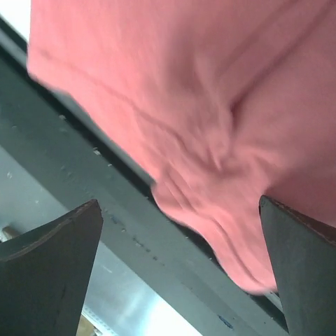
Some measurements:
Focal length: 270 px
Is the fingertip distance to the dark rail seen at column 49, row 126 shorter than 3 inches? no
